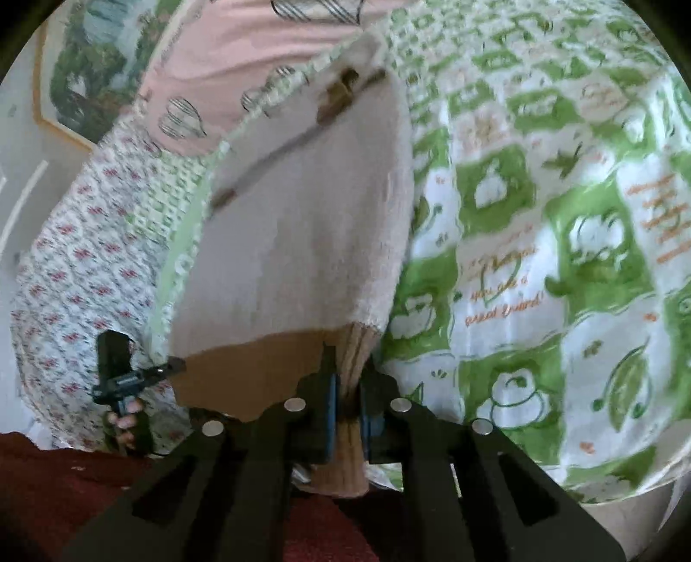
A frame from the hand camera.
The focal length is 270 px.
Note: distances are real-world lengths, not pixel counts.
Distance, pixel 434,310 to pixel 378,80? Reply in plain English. The estimated distance from pixel 378,80 to pixel 434,310 is 28.1 cm.
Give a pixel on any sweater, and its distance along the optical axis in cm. 302,225, 22.5 cm
